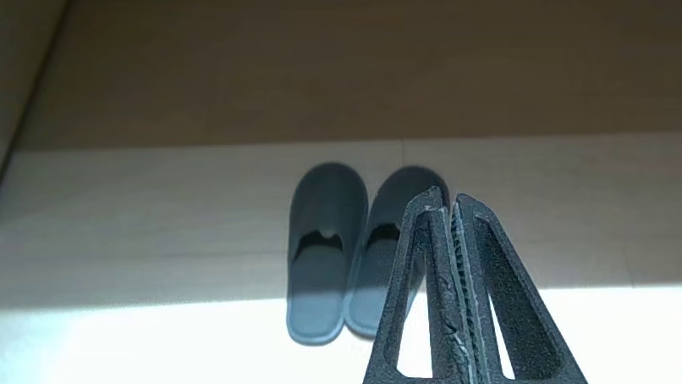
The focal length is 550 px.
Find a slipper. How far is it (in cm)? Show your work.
Position in the image: (330, 192)
Edge pixels: (300, 342), (338, 163)
Size in the image = sqrt((338 - 300)^2 + (342 - 163)^2) = 183 px
Actual size ≈ 26.5 cm
Depth = focal length * actual size / size in the image = 550 * 26.5 / 183 = 79.6 cm
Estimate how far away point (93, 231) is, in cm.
78.4
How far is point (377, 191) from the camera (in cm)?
81.4
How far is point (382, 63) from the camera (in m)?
0.942
